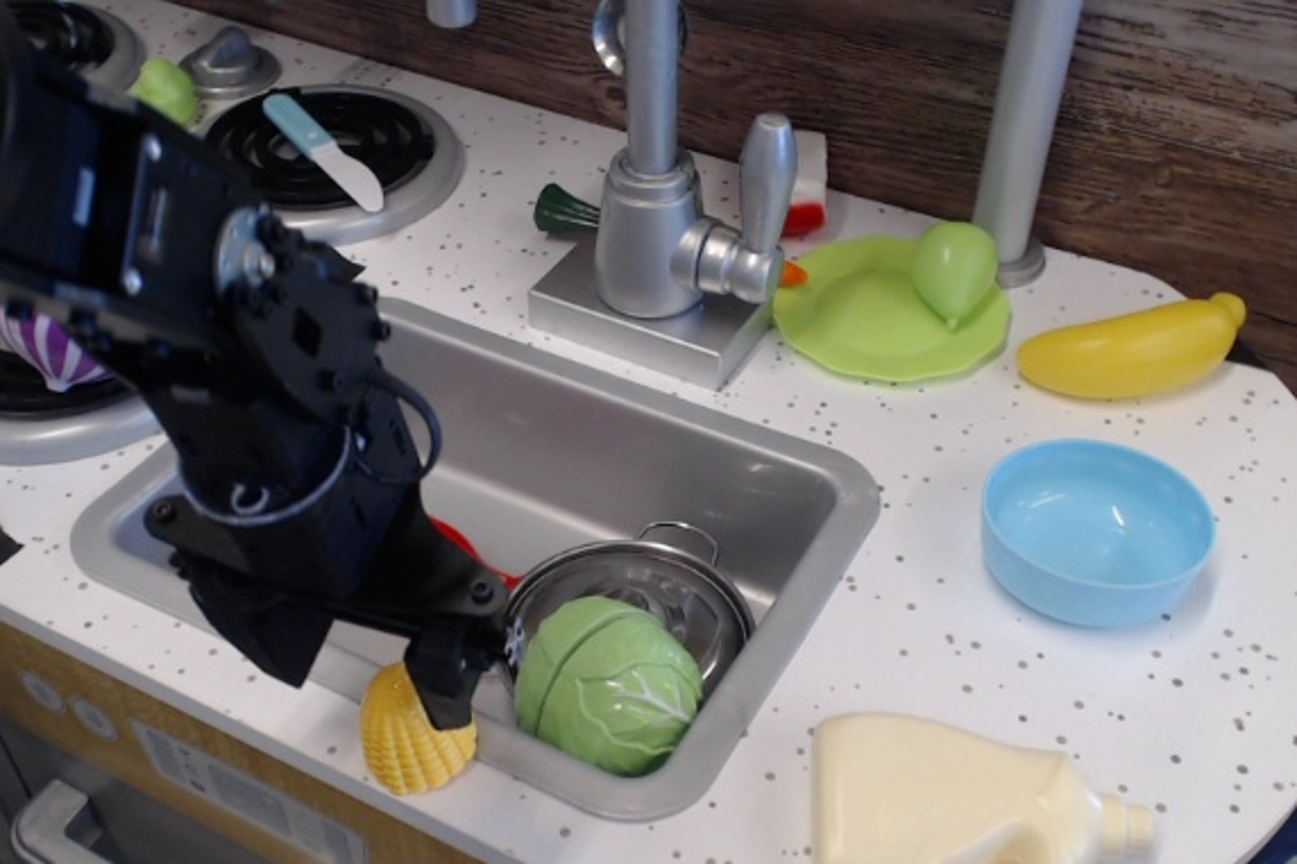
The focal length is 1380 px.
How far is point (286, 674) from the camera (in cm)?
40.3
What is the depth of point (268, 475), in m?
0.30
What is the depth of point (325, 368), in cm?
28.9
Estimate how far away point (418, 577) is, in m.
0.35
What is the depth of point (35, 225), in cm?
20.7
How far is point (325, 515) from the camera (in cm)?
31.9
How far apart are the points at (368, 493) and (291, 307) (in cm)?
7.7
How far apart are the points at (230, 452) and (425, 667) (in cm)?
8.5
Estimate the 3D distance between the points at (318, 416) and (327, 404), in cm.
0.4
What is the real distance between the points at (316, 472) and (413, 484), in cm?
5.4
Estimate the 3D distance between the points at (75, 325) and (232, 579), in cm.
12.9
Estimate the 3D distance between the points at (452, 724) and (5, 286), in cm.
20.4
